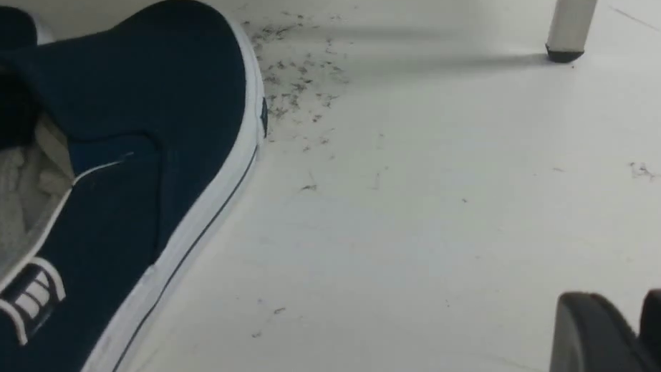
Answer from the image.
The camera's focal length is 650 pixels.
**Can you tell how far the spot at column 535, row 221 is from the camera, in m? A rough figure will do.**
0.30 m

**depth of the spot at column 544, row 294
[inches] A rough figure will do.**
10 in

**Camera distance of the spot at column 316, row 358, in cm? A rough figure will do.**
25 cm

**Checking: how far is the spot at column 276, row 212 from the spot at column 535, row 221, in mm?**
121 mm

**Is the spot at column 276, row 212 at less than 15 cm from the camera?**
nope

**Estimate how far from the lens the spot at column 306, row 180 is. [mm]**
321 mm

